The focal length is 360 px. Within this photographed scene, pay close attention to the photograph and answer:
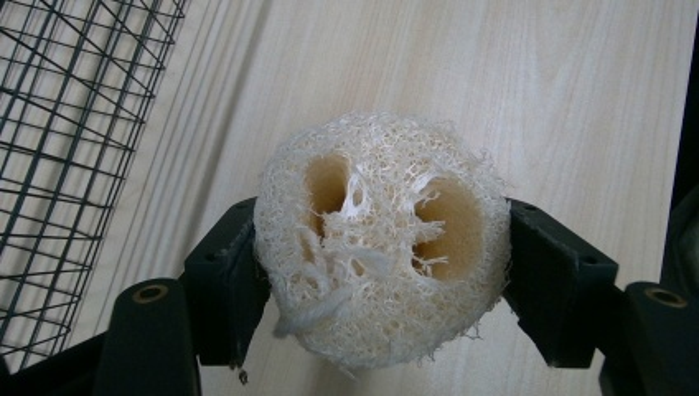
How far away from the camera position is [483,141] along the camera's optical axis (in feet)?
0.550

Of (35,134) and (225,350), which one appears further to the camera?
(35,134)

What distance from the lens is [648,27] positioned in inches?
7.01

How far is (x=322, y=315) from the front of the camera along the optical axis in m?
0.073

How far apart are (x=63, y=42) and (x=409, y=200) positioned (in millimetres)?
182

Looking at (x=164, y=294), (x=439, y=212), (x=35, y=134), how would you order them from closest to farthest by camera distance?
(x=164, y=294), (x=439, y=212), (x=35, y=134)

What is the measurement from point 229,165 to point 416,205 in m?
0.103

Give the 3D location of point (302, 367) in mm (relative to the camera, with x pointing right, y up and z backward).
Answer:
(-20, -72, -152)

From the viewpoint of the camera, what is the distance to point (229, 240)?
7.4 centimetres

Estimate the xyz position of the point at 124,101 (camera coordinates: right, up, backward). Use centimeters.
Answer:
(-10.3, 4.4, -16.2)

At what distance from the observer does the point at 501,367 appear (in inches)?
6.12

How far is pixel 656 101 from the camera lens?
0.174 m

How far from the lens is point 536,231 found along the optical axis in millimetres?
78

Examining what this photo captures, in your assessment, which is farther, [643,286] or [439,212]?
[439,212]

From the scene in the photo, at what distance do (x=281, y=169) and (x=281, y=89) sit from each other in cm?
9.4

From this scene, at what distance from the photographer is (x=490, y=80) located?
0.562ft

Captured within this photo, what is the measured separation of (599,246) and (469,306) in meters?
0.124

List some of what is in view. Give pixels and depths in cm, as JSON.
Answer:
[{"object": "loofah sponge", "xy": [379, 240], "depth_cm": 7.9}]
